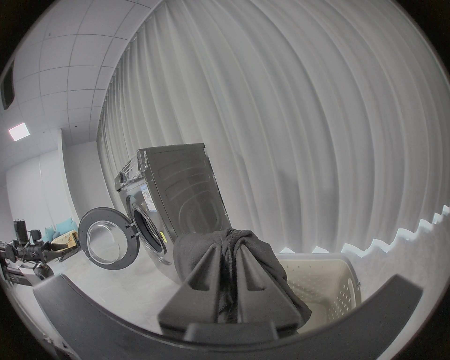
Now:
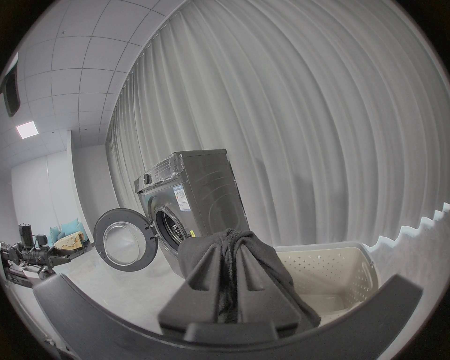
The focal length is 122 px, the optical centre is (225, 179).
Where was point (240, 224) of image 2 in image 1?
[220, 223]
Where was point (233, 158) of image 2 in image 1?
[211, 153]
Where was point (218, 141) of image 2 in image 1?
[198, 135]
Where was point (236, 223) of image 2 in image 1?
[215, 222]
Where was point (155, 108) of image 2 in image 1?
[139, 102]
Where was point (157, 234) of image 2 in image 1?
[138, 233]
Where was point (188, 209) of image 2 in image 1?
[154, 209]
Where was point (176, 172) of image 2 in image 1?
[139, 171]
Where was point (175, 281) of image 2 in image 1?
[160, 279]
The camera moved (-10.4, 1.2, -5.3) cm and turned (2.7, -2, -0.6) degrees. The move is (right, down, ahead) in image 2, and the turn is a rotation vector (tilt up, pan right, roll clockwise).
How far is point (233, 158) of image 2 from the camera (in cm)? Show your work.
Same point in image 1: (211, 153)
Lens distortion: small
With the camera's turn undone = (211, 153) rotated by (-2.7, 2, 0.6) degrees = (216, 159)
Shift in x = 216 - 233 = -17 px
Pixels from centre = 216 - 225 = -9 px
Depth = (focal length × move right - pixels from centre × move ahead) / shift = (122 × (-10.4) - (-9) × (-5.3)) / (-17) = (-1268.8 - 47.7) / (-17) = -1316.5 / (-17) = 77.4 cm
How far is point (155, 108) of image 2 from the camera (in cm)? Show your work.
Same point in image 1: (139, 102)
Lens distortion: too large to triangulate
Depth ≈ 110.9 cm
